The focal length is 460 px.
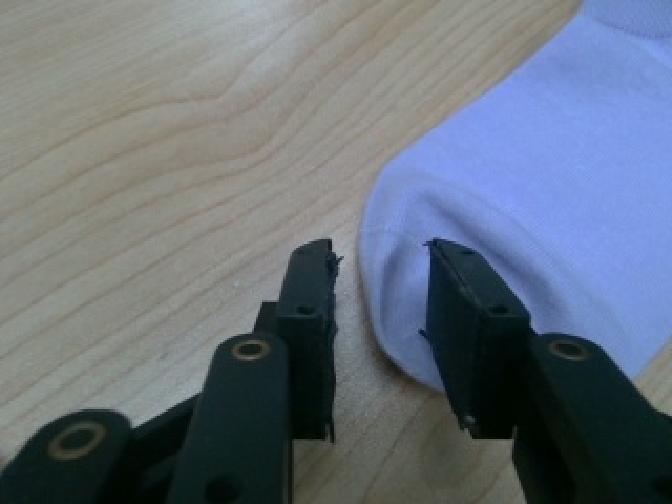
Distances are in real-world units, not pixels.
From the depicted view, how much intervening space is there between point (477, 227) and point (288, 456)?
0.228 ft

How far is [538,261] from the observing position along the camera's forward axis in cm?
10.0

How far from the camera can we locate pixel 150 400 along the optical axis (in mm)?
104

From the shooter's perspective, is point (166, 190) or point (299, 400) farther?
point (166, 190)

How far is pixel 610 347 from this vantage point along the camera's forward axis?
3.71 inches

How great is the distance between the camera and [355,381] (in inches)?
4.25

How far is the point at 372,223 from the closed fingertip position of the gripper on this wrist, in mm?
16

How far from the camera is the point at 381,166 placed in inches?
5.27

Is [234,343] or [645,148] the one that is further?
[645,148]

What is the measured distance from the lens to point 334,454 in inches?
3.98

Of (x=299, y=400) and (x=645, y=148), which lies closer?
(x=299, y=400)

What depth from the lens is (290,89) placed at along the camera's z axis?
0.145 m

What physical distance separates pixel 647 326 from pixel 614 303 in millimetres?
23

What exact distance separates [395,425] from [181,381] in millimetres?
51

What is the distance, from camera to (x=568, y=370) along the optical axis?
64 mm

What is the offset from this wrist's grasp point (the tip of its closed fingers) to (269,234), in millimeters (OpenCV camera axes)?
(-27, -12, 10)

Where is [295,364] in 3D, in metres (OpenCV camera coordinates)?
(-0.007, 0.018, 0.074)

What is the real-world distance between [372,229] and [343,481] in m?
0.056

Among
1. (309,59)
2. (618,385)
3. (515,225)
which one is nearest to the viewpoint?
(618,385)

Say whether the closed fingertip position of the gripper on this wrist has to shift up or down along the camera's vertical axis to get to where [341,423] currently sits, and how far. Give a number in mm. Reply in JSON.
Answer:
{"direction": "down", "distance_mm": 31}

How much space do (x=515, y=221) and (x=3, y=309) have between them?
0.126m

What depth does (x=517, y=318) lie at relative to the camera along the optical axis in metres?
0.071

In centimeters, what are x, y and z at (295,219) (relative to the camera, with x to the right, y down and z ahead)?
(-1.1, -0.9, 12.5)

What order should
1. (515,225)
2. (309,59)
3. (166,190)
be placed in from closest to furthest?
(515,225) → (166,190) → (309,59)

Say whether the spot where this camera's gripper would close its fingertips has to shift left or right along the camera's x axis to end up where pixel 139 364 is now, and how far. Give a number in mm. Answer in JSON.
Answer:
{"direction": "left", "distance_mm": 56}

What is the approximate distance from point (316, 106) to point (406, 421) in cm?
9.5

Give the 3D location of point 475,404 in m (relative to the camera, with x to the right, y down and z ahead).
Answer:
(0.023, 0.025, 0.074)
